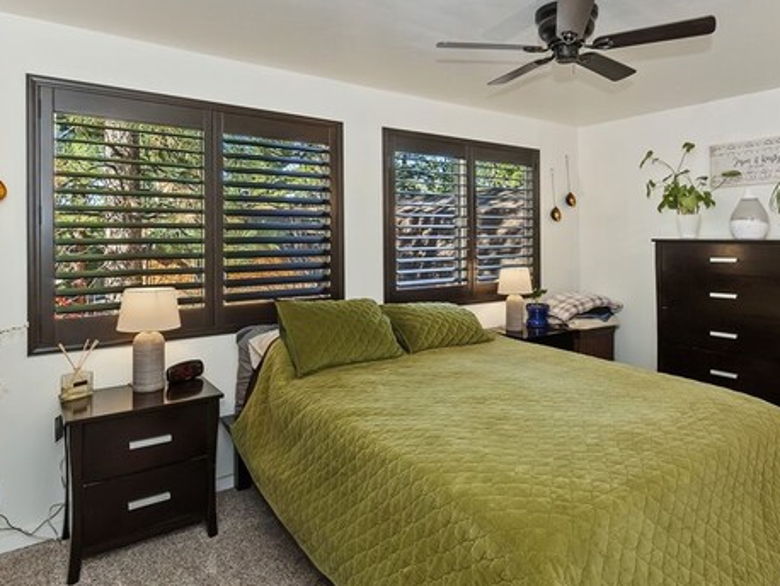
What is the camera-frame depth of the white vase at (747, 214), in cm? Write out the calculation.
Edge pixels: (749, 189), (749, 239)
Actual size across the line of sight ≈ 33.6 cm
Apparent size = 239 - 189 = 50 px
Focal length ≈ 530 px
Distance = focal length * actual size / apparent size = 530 * 33.6 / 50 = 356.2 cm
